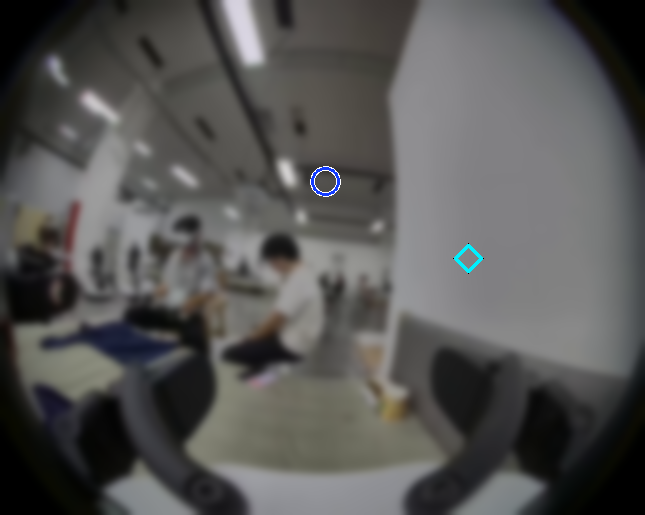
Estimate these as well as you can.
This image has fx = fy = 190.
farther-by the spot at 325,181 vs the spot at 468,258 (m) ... 7.55
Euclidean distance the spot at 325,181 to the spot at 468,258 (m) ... 8.31
